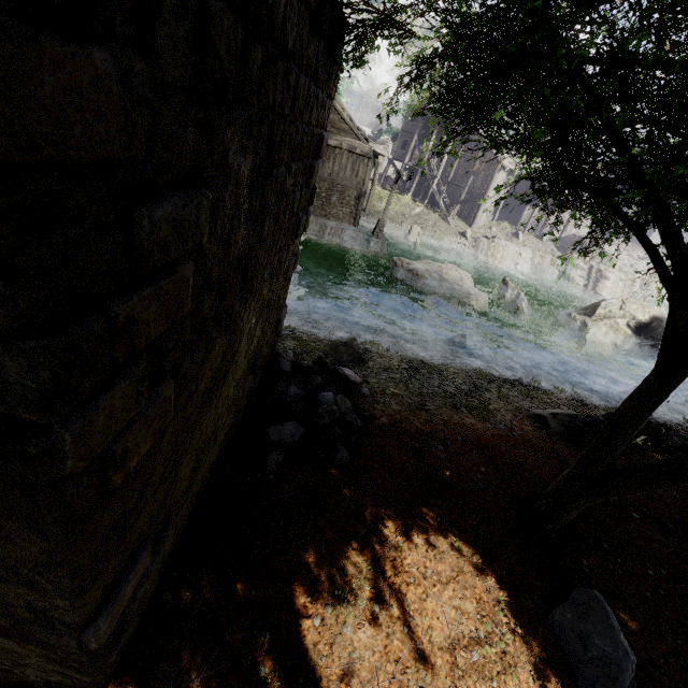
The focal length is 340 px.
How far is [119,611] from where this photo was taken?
9.04ft

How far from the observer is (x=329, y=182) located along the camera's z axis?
27.1 meters

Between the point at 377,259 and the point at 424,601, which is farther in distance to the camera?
the point at 377,259

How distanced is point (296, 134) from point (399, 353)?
32.0ft

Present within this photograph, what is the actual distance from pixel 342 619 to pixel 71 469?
4023 millimetres

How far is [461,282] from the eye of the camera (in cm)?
2222

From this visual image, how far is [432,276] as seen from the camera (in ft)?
70.3

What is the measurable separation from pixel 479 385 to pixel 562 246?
35998 millimetres

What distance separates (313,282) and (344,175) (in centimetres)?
1272

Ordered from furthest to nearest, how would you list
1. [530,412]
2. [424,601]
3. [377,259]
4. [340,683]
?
[377,259] → [530,412] → [424,601] → [340,683]

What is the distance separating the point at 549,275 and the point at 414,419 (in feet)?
109

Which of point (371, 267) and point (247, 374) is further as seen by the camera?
point (371, 267)

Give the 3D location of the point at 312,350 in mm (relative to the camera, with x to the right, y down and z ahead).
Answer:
(-1018, 224, 11039)

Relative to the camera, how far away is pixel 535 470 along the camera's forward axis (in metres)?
7.39

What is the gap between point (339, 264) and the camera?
2302 cm

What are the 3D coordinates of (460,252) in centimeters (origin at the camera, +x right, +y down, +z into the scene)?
(1104, -870, 3256)

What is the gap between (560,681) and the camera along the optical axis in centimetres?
421

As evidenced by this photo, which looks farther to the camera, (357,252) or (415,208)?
(415,208)

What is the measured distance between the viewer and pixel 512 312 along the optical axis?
23.6m

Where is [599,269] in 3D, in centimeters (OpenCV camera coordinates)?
(2651, -776, 3572)

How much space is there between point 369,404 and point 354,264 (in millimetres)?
16878

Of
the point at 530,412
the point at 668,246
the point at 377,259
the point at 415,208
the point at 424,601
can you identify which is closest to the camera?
the point at 668,246

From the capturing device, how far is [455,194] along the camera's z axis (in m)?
37.8
